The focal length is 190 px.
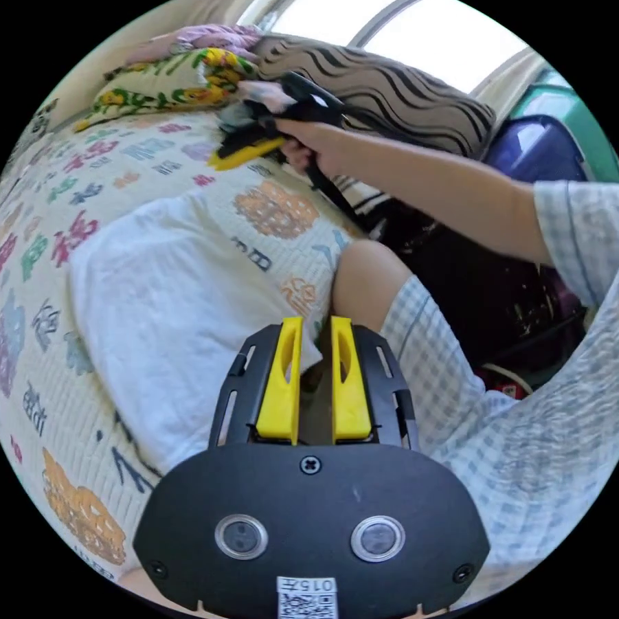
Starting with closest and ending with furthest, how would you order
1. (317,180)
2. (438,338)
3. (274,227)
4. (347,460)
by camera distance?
(347,460), (438,338), (274,227), (317,180)

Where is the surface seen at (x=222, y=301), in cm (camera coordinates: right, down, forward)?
(-11.7, -1.0, 24.6)

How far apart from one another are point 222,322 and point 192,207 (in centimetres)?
22.0

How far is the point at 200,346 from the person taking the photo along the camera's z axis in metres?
0.214

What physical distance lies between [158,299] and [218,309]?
8.5 cm

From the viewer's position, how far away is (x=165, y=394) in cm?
17.4

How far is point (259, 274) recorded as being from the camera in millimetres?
282

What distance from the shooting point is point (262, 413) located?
6.6 centimetres

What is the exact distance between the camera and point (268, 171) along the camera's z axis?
436mm

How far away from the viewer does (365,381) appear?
0.251ft

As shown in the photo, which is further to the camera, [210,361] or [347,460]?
[210,361]

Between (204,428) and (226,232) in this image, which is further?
(226,232)

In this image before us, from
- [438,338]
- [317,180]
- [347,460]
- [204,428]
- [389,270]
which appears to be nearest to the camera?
[347,460]

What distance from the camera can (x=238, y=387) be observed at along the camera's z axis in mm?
75

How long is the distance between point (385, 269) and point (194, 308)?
285 millimetres

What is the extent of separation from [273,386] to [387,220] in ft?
1.817

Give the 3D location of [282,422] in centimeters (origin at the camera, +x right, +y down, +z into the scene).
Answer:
(-1.0, 4.1, 6.2)

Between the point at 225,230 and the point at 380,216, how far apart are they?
0.385 meters

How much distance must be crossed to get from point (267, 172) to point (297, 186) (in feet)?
0.293

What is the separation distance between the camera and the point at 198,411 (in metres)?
0.186

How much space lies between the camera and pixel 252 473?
0.136ft

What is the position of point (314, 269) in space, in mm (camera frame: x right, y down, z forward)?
(9, -70, 336)

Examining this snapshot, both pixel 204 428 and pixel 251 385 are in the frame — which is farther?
pixel 204 428
